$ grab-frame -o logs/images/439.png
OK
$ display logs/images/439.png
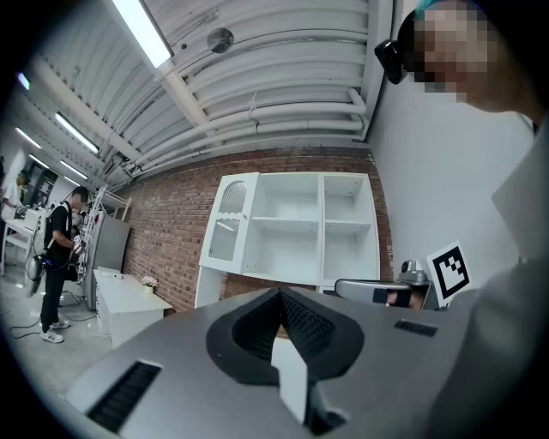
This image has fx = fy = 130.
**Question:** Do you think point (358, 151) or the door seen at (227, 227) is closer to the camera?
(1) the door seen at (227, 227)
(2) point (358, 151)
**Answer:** 1

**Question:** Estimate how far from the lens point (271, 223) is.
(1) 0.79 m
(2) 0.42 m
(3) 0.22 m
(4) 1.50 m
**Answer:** 1

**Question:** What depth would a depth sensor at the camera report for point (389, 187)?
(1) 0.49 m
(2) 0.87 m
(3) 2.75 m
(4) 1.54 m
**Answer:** 2

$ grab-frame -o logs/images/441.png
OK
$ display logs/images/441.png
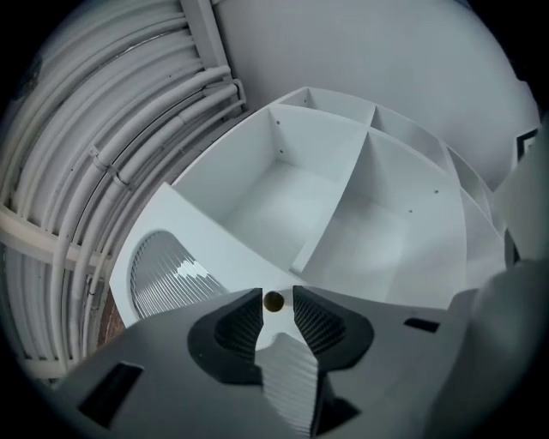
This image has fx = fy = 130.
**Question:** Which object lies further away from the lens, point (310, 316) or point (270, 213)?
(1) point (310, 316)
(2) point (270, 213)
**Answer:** 2

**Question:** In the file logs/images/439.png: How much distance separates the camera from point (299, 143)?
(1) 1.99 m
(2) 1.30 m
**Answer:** 2

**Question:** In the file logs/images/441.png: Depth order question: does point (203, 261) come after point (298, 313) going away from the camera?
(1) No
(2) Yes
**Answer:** 2

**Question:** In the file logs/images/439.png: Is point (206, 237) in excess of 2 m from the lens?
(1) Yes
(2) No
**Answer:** 2

